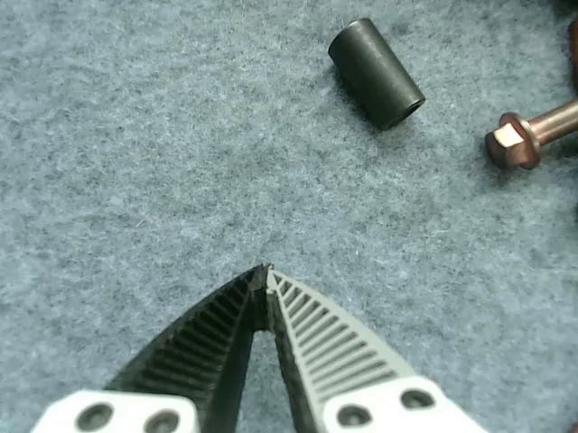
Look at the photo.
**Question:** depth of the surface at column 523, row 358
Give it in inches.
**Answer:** About 5.3 inches

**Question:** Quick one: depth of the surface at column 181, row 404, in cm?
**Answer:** About 7.2 centimetres

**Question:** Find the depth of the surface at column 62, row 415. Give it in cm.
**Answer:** About 7.0 centimetres

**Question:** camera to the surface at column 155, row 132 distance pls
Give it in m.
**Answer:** About 0.145 metres

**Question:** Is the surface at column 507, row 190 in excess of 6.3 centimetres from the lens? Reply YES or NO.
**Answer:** YES

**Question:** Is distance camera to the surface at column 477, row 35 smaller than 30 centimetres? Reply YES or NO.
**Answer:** YES

